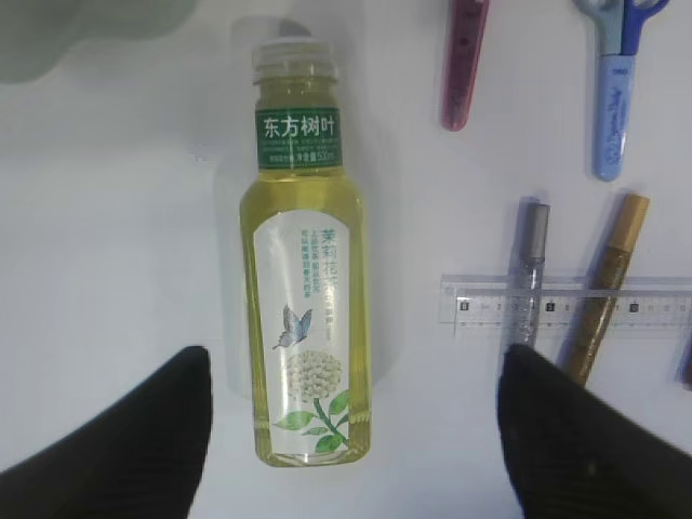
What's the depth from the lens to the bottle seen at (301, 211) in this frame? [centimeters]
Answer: 23.7 centimeters or so.
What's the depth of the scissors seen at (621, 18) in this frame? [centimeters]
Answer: 28.8 centimeters or so.
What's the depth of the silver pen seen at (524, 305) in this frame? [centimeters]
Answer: 30.9 centimeters or so.
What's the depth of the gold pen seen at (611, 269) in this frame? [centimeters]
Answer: 30.9 centimeters or so.
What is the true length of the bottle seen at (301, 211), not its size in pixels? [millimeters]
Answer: I'd put the bottle seen at (301, 211) at 200 millimeters.
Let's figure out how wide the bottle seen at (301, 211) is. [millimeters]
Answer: I'd estimate 56 millimeters.
